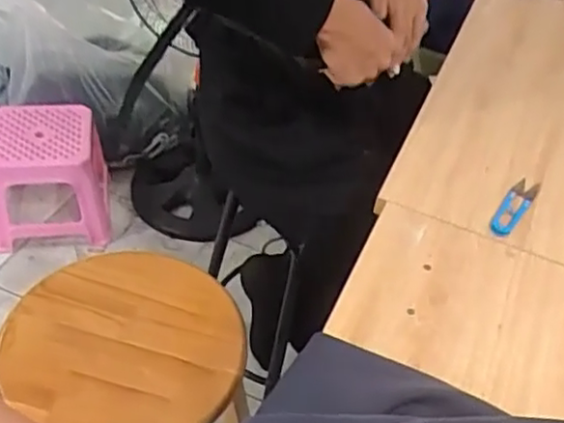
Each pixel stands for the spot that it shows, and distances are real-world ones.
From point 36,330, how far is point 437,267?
18.34 inches

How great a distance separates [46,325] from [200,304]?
7.05 inches

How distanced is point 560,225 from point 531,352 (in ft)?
0.654

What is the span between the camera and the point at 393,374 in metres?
0.589

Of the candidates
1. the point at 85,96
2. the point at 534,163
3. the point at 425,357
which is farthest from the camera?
the point at 85,96

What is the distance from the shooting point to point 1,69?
1.587 m

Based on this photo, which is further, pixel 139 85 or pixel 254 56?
pixel 139 85

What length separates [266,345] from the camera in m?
1.253

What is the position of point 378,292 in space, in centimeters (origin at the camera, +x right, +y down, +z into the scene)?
(9.8, 8.2, 67.5)

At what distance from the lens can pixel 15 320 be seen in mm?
792

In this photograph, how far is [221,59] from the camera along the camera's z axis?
1.025 meters

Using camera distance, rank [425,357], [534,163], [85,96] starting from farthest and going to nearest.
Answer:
[85,96] > [534,163] > [425,357]

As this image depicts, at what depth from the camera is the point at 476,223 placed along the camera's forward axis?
29.72 inches

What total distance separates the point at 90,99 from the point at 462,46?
3.134 feet

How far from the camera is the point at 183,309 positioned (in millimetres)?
821

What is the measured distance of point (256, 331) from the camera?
4.124ft

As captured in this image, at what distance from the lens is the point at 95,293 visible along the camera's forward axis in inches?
32.43

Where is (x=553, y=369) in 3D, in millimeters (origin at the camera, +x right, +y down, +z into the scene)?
(259, 150, 622)

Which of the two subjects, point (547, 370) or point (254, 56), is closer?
point (547, 370)

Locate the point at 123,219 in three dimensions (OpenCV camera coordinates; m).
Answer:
(-0.405, 0.021, 1.727)

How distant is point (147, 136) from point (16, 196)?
0.353m

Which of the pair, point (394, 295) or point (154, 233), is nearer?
point (394, 295)

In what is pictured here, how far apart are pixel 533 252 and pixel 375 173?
0.818ft
